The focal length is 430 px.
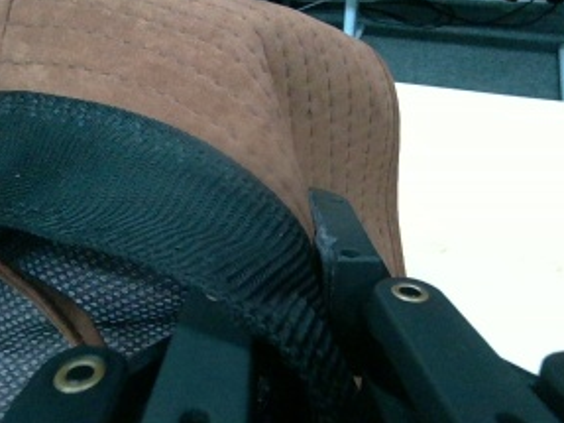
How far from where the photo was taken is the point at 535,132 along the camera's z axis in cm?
36.7

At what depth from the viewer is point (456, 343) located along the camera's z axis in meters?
0.063

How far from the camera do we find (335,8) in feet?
6.027

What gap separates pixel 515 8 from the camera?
1837 millimetres

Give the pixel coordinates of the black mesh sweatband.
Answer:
[158, 229]

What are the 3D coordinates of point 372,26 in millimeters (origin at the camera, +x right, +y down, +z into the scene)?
(371, -764, 1785)

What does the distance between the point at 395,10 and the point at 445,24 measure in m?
0.224

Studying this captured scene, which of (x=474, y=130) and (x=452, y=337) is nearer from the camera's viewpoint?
(x=452, y=337)

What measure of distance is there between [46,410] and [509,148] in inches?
14.86

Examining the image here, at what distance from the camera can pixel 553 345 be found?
0.812 feet

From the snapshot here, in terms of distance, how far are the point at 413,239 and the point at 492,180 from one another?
0.289 feet

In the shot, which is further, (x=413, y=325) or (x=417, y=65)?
(x=417, y=65)

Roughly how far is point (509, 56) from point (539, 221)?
1555 millimetres

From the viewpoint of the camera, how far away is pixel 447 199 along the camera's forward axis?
32.0 centimetres

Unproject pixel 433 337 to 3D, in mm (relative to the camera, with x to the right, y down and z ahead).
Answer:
(22, 18, 64)

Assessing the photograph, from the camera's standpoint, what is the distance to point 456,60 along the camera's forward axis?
5.219 feet

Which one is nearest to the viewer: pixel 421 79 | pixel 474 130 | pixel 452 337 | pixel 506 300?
pixel 452 337

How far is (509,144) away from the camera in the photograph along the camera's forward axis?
35.8 cm
